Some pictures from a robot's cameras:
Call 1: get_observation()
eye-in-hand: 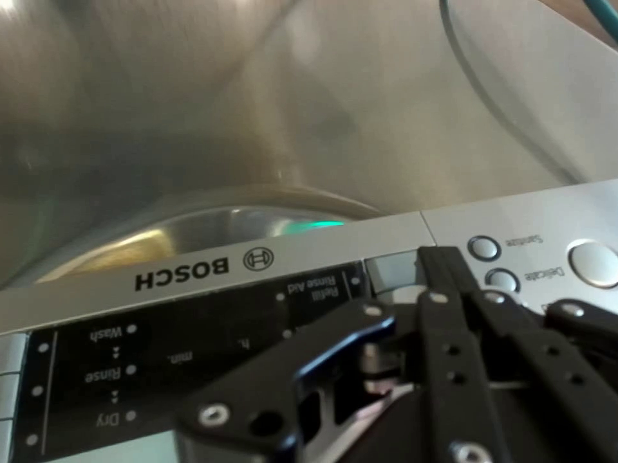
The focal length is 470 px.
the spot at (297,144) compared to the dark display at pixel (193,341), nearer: the dark display at pixel (193,341)
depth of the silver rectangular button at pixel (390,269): 180 mm
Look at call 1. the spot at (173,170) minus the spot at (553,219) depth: 70 mm
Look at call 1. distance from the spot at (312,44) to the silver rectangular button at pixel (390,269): 249 mm
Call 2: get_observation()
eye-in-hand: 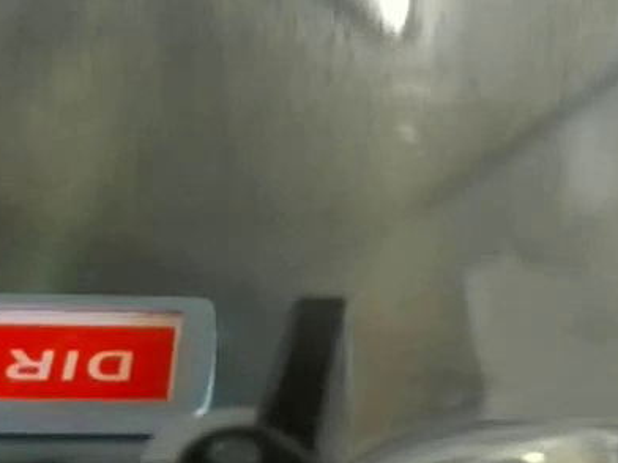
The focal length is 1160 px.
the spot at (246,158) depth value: 447 mm
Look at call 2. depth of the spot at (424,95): 529 mm
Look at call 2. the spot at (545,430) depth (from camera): 302 mm
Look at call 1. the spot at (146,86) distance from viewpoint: 332 mm
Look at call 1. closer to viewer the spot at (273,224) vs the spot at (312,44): the spot at (273,224)
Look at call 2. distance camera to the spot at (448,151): 470 mm
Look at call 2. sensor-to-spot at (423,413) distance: 306 mm
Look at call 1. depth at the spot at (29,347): 168 mm
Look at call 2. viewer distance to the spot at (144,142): 450 mm
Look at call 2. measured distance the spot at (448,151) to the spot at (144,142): 121 mm
